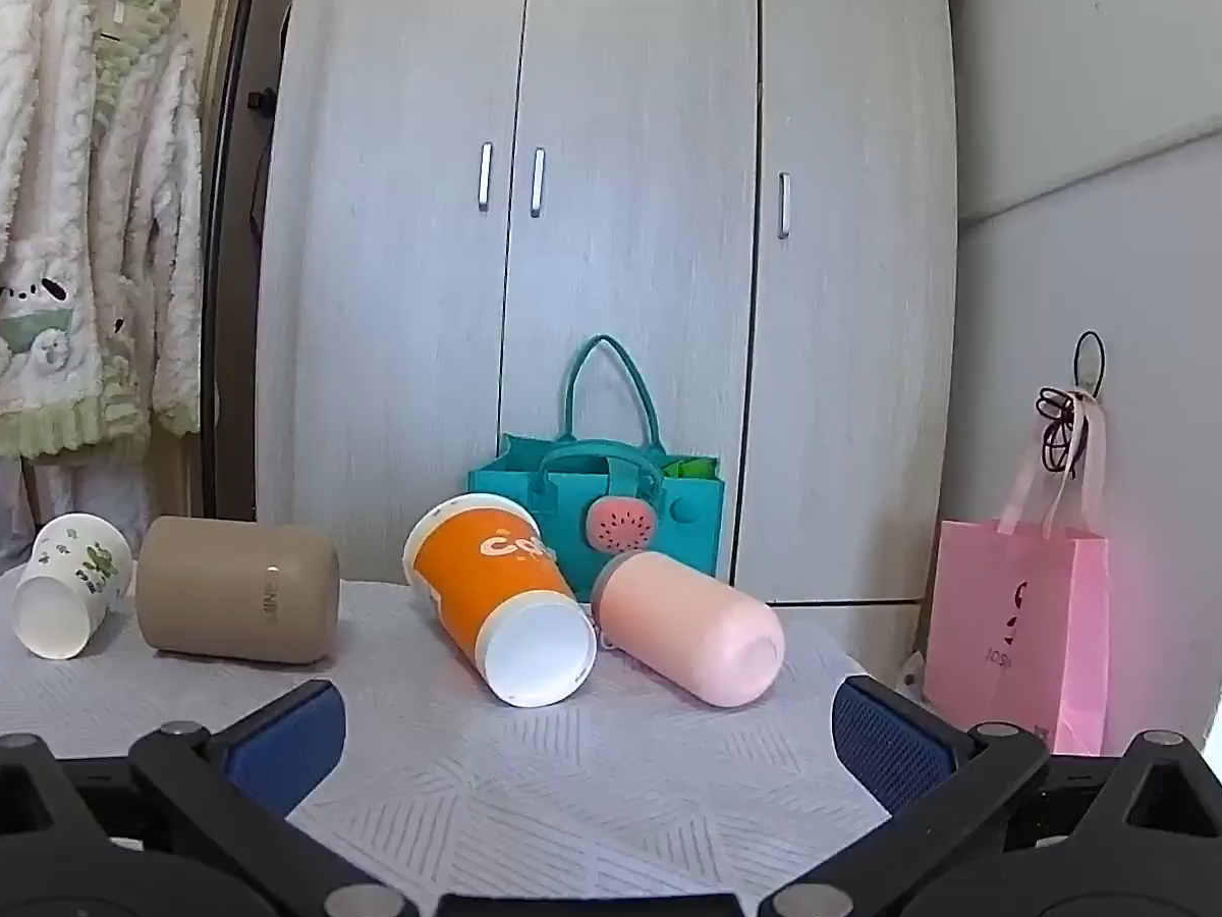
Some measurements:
Question: Which direction of camera yaw, left or right, would take the tan cup at (217, 587) farther from the middle of the image?
Answer: right

Question: Suppose the picture is reflected across a vertical line. Would the tan cup at (217, 587) then sit to the left or right of the orange cup at (505, 605)?
Answer: right

Question: Would panning the wrist camera slightly right bring the pink bag at (1020, 601) nearer the image centre?
Answer: yes

